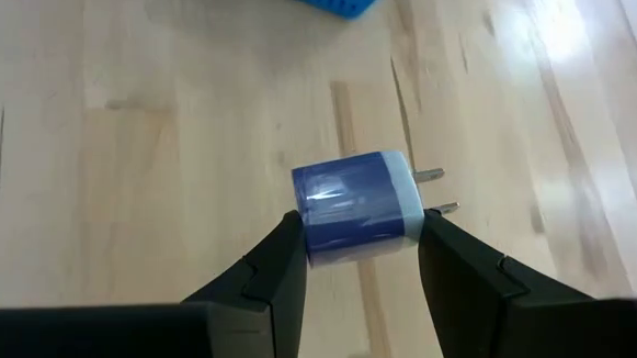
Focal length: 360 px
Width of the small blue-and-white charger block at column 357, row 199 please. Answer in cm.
Close to 3.3 cm.

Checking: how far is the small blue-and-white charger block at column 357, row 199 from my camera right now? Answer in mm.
The depth is 101 mm.

